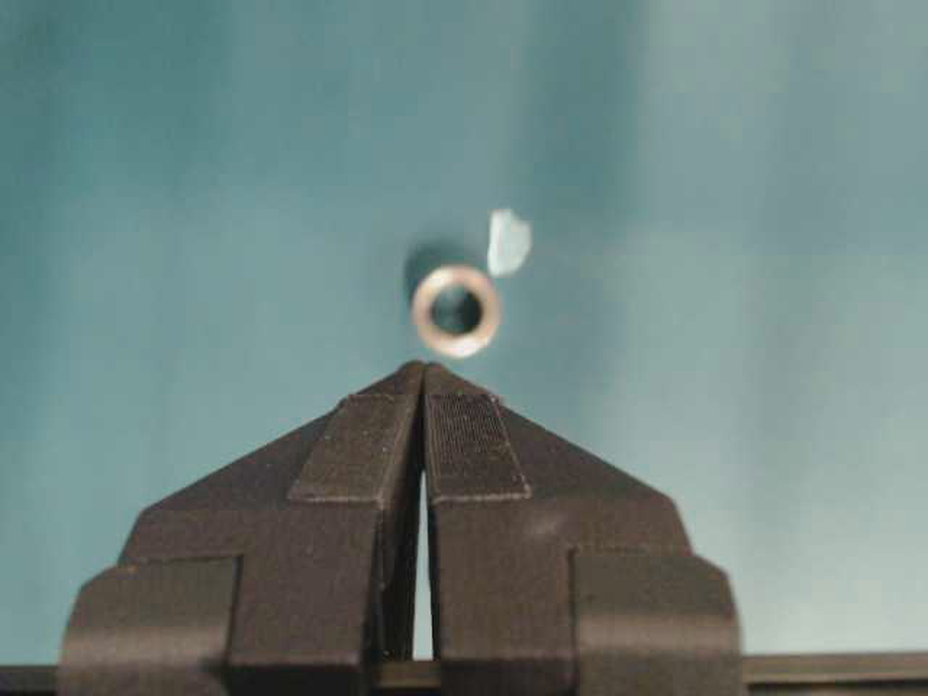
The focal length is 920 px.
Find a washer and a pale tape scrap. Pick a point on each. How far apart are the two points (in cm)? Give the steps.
Washer: pixel (457, 308), depth ~ 26.4 cm
Pale tape scrap: pixel (508, 242), depth ~ 26.2 cm
Difference across the image ~ 2.3 cm
Depth difference = 26.4 - 26.2 = 0.2 cm
Straight-line distance = sqrt(difference across the image**2 + depth difference**2) = sqrt(2.3**2 + 0.2**2) = 2.3 cm
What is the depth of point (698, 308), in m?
0.27
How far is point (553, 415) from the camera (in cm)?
26.9
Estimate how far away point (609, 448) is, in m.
0.27
